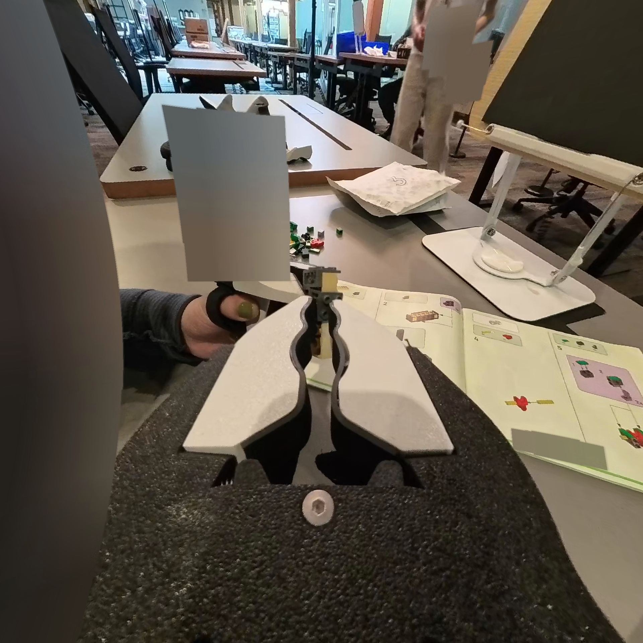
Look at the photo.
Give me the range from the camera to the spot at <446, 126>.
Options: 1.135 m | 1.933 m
1.933 m
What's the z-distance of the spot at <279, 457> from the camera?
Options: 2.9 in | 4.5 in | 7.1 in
2.9 in
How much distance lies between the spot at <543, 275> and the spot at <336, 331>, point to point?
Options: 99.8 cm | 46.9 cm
46.9 cm
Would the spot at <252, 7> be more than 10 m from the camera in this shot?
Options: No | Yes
No
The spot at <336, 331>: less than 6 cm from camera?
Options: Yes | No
No
